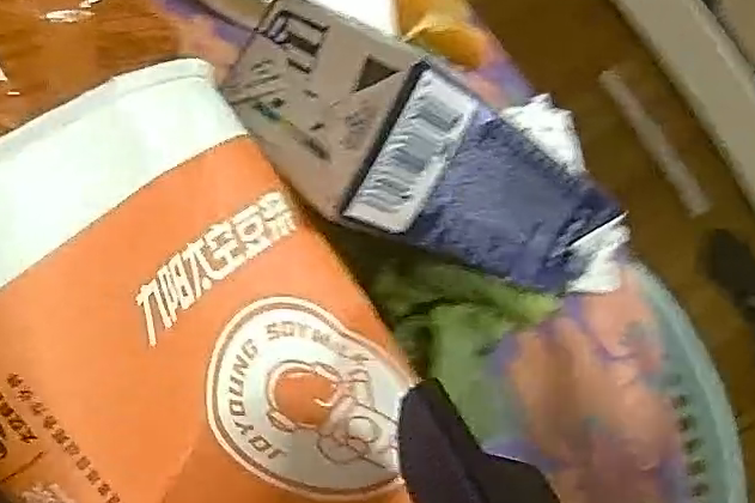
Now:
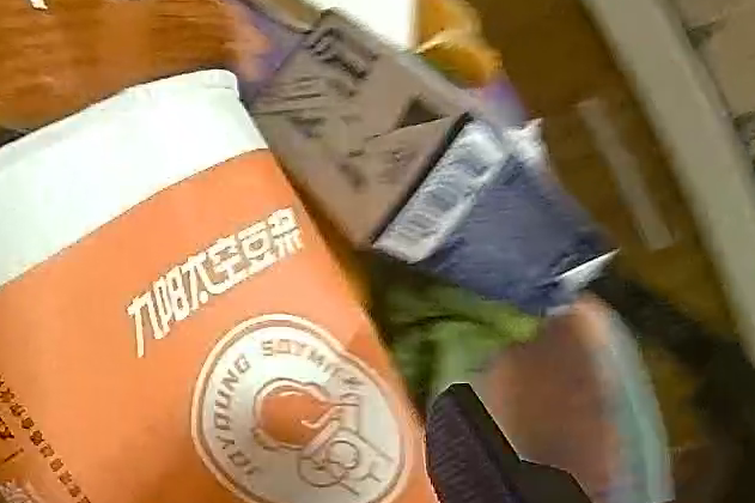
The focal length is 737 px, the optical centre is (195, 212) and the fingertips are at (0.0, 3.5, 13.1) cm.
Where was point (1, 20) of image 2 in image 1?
out of view
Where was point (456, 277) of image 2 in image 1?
[448, 249]
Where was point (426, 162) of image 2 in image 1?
[385, 120]
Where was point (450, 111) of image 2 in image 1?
[403, 64]
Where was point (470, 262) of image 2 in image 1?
[460, 232]
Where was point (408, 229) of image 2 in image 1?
[380, 196]
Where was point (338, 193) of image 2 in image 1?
[304, 168]
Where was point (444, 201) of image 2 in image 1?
[413, 163]
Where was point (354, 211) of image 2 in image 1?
[321, 183]
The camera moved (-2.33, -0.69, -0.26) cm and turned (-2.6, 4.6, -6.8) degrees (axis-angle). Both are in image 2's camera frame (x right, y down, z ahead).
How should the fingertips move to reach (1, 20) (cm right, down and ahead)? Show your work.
Same point in image 1: out of view, so can't triangulate
Depth by eye ~ 15.3 cm
Right of the camera ~ -4.2 cm
Down from the camera ~ -4.2 cm
From the fingertips = (right, down, depth) - fingertips = (-4.2, -4.2, 15.3) - (0.0, 3.5, 13.1) = (-4.2, -7.7, 2.2) cm
Is that point where the fingertips would close? no
